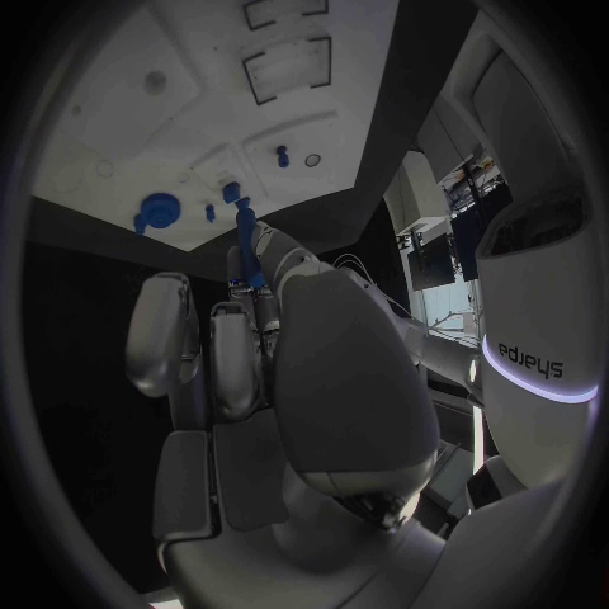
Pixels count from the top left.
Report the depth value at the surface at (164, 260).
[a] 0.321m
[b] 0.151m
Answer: a
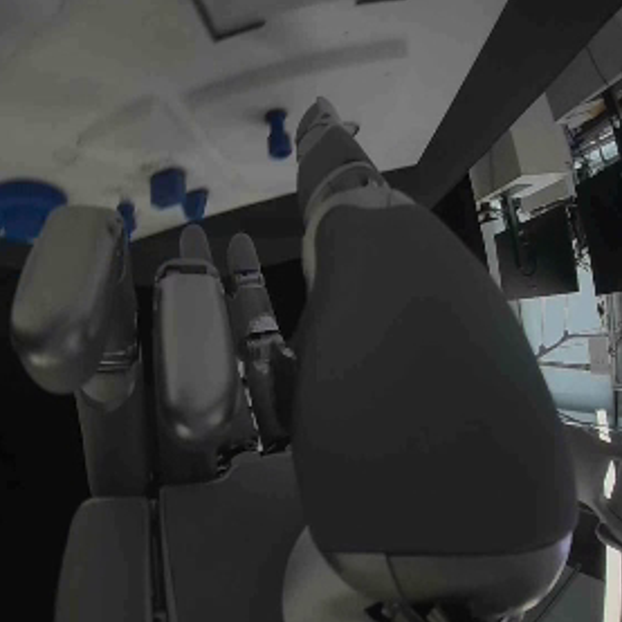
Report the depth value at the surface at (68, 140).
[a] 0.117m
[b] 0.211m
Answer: a
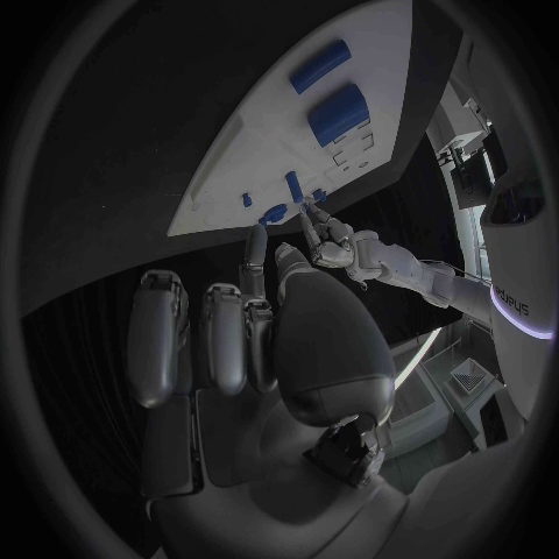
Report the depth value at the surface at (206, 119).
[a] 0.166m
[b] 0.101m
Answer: b
